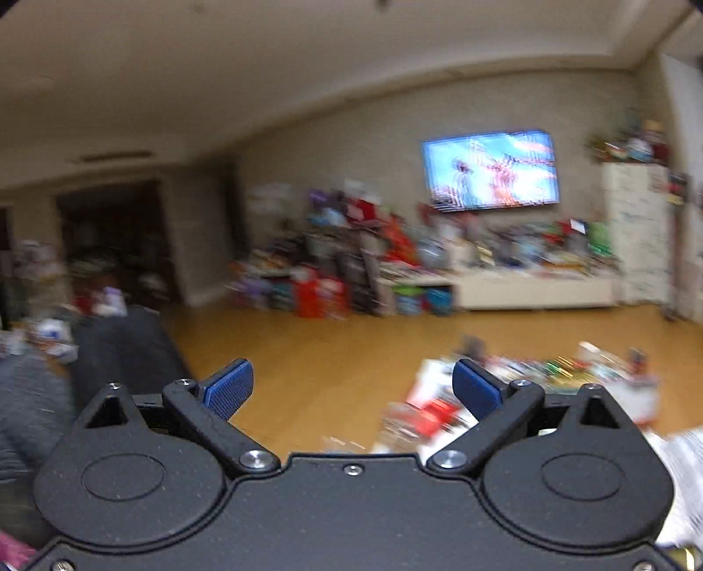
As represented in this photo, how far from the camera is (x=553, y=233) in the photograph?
8.666 feet

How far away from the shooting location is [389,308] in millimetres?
3005

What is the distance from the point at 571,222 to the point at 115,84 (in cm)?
421.9

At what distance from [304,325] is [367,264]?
2.728 ft

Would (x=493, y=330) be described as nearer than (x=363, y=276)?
Yes

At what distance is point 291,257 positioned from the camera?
11.615 feet

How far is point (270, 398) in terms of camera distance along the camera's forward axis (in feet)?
6.447

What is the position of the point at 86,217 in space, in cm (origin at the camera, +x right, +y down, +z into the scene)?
(-375.4, -97.1, 339.4)

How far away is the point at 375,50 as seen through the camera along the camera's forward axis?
2.313 meters

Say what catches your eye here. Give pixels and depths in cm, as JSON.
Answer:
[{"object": "cluttered low white table", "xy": [440, 413], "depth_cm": 83.5}]

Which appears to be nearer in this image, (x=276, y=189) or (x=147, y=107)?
(x=147, y=107)

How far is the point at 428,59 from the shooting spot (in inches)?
95.25

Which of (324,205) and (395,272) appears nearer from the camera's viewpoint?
(395,272)

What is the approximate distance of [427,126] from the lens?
2.961m

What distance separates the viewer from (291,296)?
3.487 metres

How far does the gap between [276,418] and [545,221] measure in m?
2.852

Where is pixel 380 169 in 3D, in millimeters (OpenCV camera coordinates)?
(270, -1211, 3260)

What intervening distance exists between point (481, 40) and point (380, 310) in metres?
2.670
